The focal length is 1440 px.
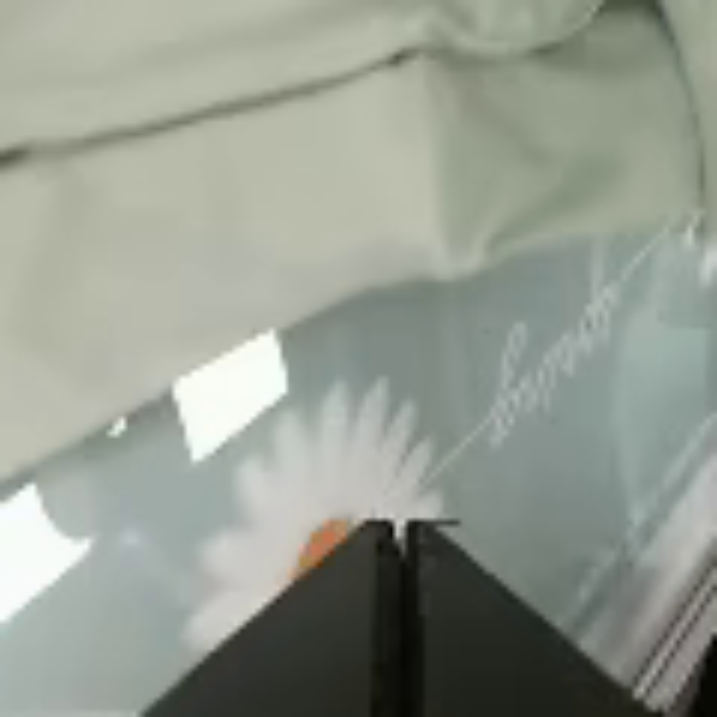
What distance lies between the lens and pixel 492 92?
0.468 m

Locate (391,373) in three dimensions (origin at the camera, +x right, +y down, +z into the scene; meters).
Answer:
(0.010, 0.005, 0.445)

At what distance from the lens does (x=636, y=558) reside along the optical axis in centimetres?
61.5

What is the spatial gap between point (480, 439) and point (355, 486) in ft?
0.238

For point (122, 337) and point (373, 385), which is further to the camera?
point (373, 385)

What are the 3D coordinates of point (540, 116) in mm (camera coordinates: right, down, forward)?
(63, -83, 490)

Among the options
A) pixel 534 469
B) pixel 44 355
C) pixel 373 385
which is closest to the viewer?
pixel 44 355

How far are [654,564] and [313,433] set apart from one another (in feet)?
0.873

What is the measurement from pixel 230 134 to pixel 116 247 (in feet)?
0.156

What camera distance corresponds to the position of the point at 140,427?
36.0 centimetres

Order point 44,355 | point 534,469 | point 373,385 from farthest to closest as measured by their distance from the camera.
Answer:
point 534,469
point 373,385
point 44,355

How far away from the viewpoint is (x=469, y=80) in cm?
45.7

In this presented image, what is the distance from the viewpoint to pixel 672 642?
64.6cm

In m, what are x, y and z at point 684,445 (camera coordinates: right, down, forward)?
(0.146, 0.039, 0.639)

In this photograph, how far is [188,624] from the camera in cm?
38.4

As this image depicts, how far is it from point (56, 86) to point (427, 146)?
0.491ft

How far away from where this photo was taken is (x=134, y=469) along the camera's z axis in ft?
1.182

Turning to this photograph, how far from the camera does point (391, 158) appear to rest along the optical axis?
0.429m

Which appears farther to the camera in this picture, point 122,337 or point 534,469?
point 534,469

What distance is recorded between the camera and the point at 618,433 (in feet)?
1.916

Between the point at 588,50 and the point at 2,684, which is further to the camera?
the point at 588,50

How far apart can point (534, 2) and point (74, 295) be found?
0.199 metres

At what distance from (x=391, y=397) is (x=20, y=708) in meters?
0.156
